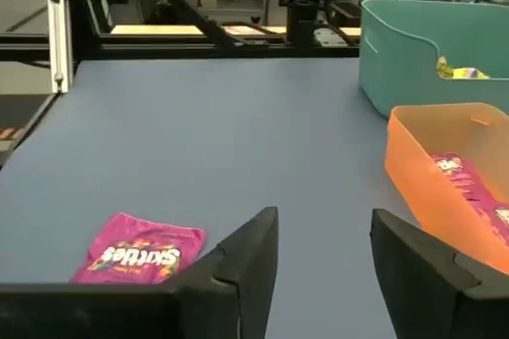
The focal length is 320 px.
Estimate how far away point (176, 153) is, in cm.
34.3
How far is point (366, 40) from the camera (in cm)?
43.6
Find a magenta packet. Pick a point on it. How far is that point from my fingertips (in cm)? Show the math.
Where the fingertips would meet: pixel (329, 218), depth: about 10.9 cm
Magenta packet: pixel (140, 251), depth: about 23.9 cm
Forward = object depth - fingertip depth = 23.9 - 10.9 = 13.0 cm
Right of the fingertips: about -13.0 cm
Down from the fingertips: about 4.8 cm
Straight-line distance = sqrt(forward^2 + right^2 + down^2) = sqrt(13.0^2 + (-13.0)^2 + 4.8^2) = 19.0 cm
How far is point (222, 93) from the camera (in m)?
0.448
